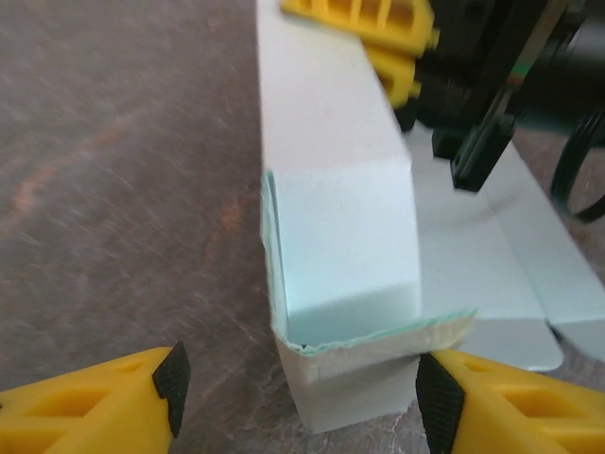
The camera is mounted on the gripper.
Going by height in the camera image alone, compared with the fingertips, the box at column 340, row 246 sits higher.
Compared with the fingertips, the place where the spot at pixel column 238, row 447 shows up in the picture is lower.
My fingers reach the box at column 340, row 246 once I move 9 mm to the right, 29 mm up and 9 mm forward.
